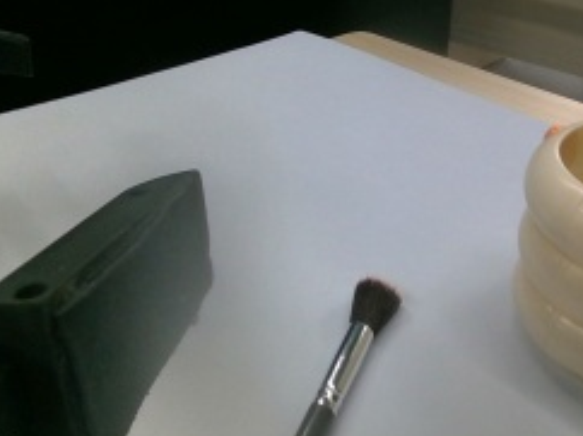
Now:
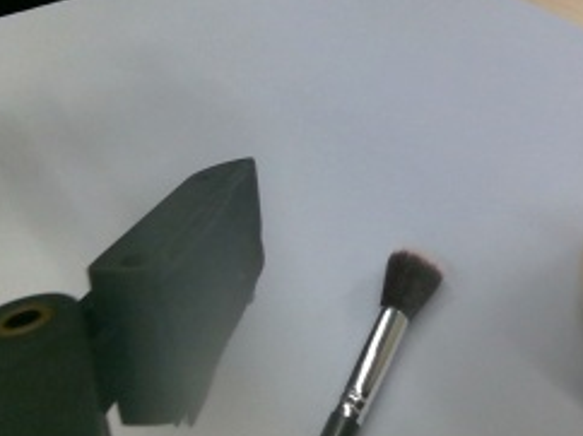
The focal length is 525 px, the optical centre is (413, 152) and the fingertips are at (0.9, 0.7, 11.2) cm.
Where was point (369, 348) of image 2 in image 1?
[341, 354]
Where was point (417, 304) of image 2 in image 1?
[381, 321]
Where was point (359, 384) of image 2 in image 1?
[333, 381]
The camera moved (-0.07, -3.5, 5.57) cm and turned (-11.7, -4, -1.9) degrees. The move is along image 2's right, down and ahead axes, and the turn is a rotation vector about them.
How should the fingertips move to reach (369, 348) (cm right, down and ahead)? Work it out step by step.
In image 1: (341, 354)
Lens distortion: small
Without the rotation = (341, 354) rotated by (11.7, 4, 1.9) degrees = (376, 236)
Parallax in y = 236 - 348 = -112 px
Pixels from centre = 236 - 152 = 84 px
Depth = (focal length × move down - pixels from centre × move ahead) / parallax = (525 × (-3.5) - 84 × 5.57) / (-112) = (-1837.5 - 467.88) / (-112) = -2305.38 / (-112) = 20.6 cm
Right of the camera = (x - centre x) × depth / focal length = (369 - 413) × 20.6 / 525 = -1.7 cm
Down from the camera = (y - centre y) × depth / focal length = (348 - 152) × 20.6 / 525 = 7.7 cm
From the fingertips = (right, down, depth) - fingertips = (-1.7, 7.7, 20.6) - (0.9, 0.7, 11.2) = (-2.6, 7.0, 9.4) cm
Is that point where the fingertips would close? no
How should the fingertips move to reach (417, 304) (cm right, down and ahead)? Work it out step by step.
In image 1: (381, 321)
Lens distortion: small
Without the rotation = (381, 321) rotated by (11.7, 4, 1.9) degrees = (415, 208)
Parallax in y = 208 - 304 = -96 px
Pixels from centre = 208 - 152 = 56 px
Depth = (focal length × move down - pixels from centre × move ahead) / parallax = (525 × (-3.5) - 56 × 5.57) / (-96) = (-1837.5 - 311.92) / (-96) = -2149.42 / (-96) = 22.4 cm
Right of the camera = (x - centre x) × depth / focal length = (417 - 413) × 22.4 / 525 = 0.2 cm
Down from the camera = (y - centre y) × depth / focal length = (304 - 152) × 22.4 / 525 = 6.5 cm
From the fingertips = (right, down, depth) - fingertips = (0.2, 6.5, 22.4) - (0.9, 0.7, 11.2) = (-0.7, 5.8, 11.2) cm
Is that point where the fingertips would close? no
